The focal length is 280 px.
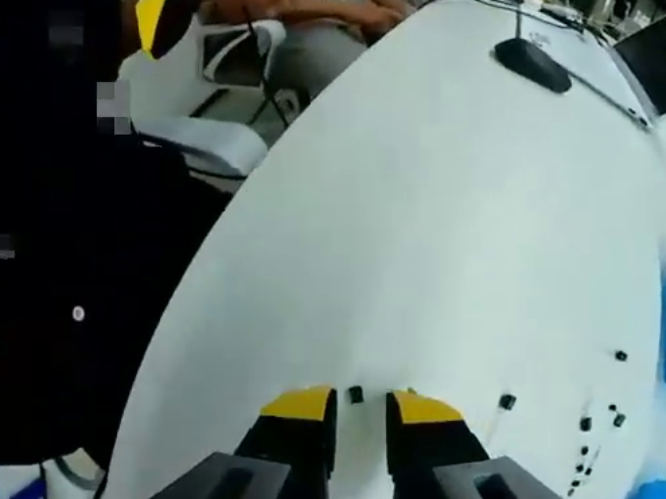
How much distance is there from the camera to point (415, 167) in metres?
0.170

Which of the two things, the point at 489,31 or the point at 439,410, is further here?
the point at 489,31

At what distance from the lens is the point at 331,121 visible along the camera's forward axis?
7.54 inches

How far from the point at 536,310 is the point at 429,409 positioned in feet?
0.303

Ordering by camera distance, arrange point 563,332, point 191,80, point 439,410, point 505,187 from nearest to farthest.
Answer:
point 439,410, point 563,332, point 505,187, point 191,80

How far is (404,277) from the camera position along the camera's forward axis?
142 millimetres

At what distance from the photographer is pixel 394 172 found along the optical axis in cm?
16.9

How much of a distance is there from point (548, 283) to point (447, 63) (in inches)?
8.92

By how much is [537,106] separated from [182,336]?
0.341m

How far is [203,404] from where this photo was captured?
0.404 ft

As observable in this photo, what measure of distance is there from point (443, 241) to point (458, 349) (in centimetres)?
5.9

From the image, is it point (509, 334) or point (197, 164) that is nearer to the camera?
point (509, 334)

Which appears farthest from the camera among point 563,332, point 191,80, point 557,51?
point 191,80

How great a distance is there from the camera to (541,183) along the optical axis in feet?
0.524

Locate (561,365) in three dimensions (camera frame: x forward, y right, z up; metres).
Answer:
(0.112, 0.127, -0.066)

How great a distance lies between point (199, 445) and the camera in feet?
0.372

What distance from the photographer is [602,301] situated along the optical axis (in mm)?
121

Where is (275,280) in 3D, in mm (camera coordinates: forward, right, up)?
(147, -31, -16)

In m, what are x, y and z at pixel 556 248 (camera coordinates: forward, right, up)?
(0.140, 0.141, 0.002)

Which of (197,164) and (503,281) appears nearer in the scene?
(503,281)

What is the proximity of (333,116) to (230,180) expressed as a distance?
197 mm

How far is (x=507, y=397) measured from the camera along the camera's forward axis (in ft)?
0.357

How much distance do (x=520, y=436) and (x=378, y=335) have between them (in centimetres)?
9.8
